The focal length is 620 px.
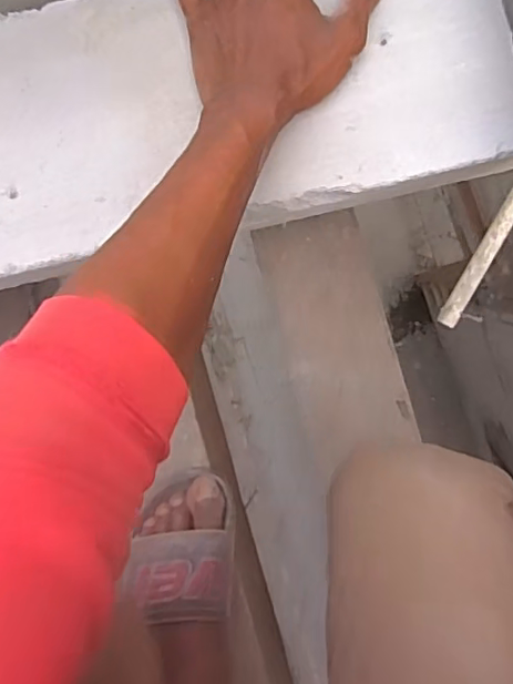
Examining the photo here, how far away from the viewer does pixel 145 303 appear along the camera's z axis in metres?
0.30

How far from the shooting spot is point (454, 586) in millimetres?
415

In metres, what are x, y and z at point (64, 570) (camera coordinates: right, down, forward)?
(-0.064, 0.074, 0.231)

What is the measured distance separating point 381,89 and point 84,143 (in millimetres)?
224

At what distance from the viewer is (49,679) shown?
21.5cm

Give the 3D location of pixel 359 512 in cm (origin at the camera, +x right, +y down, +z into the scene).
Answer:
(7.3, 11.4, 45.6)

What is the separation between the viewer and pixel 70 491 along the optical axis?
0.24 metres

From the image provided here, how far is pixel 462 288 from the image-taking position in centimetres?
74.6

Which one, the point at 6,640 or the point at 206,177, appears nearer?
the point at 6,640

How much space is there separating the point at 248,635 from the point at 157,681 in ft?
0.56

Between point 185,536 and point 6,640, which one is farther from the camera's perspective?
point 185,536

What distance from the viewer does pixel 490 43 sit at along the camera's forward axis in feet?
1.31

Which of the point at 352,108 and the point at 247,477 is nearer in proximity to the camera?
the point at 352,108

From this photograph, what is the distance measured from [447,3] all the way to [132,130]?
246 mm

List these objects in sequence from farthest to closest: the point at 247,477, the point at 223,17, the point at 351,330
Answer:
1. the point at 247,477
2. the point at 351,330
3. the point at 223,17

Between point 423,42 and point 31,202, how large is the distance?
0.31 m

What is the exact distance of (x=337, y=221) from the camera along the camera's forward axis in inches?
25.35

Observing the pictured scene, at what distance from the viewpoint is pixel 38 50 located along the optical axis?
1.500 feet

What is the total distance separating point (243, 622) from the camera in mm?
700

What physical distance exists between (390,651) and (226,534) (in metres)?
0.27

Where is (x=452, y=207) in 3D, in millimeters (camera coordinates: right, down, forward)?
(544, -376, 1655)

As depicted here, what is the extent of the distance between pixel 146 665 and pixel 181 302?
36.4cm

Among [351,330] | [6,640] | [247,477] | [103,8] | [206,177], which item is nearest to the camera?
[6,640]
